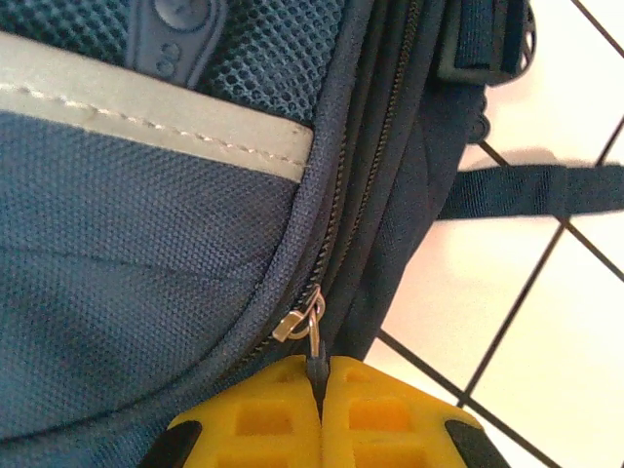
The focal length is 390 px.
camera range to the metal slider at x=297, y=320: 8 centimetres
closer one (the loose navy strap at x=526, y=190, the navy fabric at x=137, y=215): the navy fabric
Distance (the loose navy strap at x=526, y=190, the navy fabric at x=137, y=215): 17 centimetres
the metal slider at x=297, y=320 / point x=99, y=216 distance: 4 centimetres
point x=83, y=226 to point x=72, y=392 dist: 3 centimetres
